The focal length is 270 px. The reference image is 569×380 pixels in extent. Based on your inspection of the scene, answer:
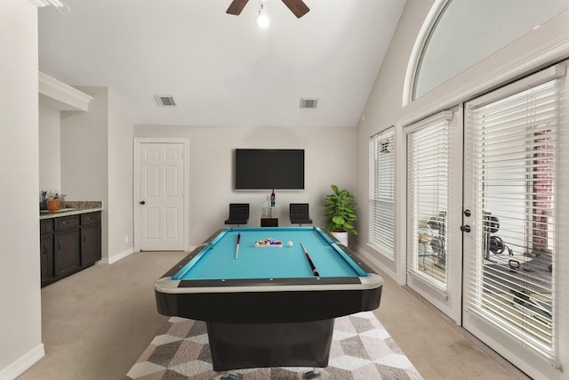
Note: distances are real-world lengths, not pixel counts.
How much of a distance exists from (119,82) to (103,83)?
9.6 inches

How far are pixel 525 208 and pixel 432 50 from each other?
6.76ft

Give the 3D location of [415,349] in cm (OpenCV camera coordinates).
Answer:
(103, 125, 213)

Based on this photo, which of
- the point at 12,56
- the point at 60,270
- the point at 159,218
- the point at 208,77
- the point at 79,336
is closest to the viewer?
the point at 12,56

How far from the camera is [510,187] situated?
77.9 inches

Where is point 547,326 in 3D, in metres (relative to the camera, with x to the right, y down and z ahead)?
(1.63, 0.85, 1.69)

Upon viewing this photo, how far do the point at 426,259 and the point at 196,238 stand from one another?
399 centimetres

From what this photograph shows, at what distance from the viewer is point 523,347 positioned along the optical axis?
183 centimetres

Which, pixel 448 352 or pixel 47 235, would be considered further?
pixel 47 235

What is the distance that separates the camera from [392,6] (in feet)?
11.3

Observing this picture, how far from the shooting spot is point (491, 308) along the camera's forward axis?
2.12m

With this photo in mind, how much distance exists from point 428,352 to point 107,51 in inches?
205

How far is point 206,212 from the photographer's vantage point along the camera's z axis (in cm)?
529

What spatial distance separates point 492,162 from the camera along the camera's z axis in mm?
2137

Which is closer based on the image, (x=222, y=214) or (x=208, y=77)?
(x=208, y=77)

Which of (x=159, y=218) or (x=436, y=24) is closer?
(x=436, y=24)

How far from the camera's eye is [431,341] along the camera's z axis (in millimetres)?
2238

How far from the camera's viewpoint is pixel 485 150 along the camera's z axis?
2.21 meters

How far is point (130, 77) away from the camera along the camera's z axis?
4.30 meters

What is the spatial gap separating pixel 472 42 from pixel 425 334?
2579mm

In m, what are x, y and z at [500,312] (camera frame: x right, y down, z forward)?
(1.63, 0.92, 2.04)

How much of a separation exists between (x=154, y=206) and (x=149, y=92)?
2085 millimetres

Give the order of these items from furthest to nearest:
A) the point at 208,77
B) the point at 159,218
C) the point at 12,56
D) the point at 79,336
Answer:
the point at 159,218 → the point at 208,77 → the point at 79,336 → the point at 12,56
